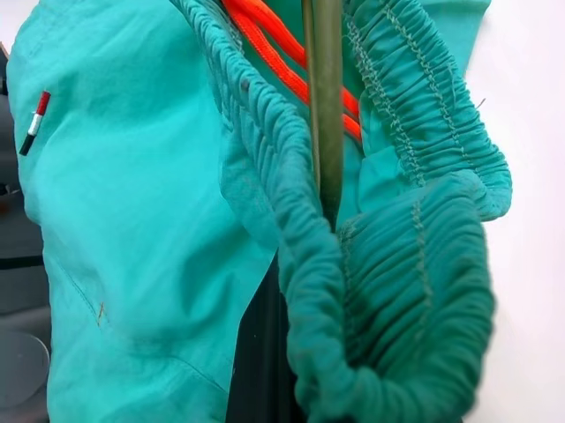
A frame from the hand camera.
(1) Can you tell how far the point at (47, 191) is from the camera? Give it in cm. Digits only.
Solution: 14.3
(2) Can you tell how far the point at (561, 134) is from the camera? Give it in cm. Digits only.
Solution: 21.0
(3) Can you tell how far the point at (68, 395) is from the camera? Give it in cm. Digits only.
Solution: 12.8
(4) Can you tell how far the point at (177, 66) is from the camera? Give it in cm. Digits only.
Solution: 15.3
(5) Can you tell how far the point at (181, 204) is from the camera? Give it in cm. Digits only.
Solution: 13.1
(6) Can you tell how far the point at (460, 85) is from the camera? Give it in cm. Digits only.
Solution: 11.3
